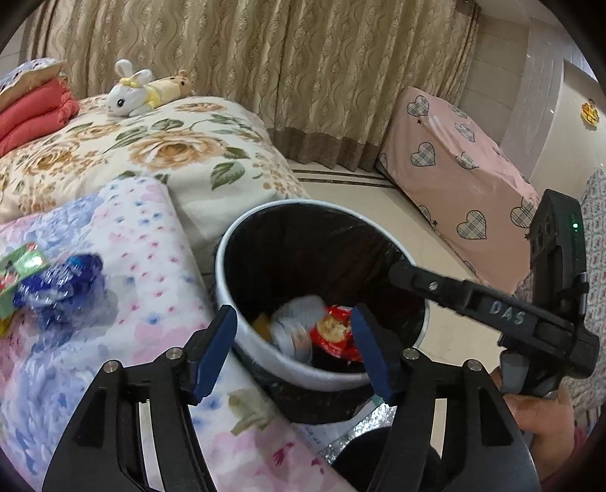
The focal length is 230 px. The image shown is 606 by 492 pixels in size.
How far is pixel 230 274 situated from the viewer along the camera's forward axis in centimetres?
19.7

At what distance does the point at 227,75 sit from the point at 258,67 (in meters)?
0.187

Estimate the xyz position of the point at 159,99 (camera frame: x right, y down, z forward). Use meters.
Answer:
(-0.435, -0.492, 0.559)

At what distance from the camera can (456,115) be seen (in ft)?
4.165

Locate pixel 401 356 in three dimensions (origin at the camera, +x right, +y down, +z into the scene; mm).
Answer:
(40, 40, 73)

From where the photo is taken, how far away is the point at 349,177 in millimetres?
1650

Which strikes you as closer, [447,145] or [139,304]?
[139,304]

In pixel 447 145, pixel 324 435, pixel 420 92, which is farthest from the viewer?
pixel 420 92

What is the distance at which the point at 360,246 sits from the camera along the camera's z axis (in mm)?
281

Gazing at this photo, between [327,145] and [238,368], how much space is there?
5.521 ft

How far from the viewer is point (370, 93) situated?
1.311m

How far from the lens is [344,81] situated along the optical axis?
125.1 cm

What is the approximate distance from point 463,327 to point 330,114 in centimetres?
152.5

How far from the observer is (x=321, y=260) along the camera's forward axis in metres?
0.304

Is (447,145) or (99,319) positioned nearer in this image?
(99,319)

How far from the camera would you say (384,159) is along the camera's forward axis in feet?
5.442

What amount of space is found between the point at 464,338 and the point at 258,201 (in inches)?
40.81

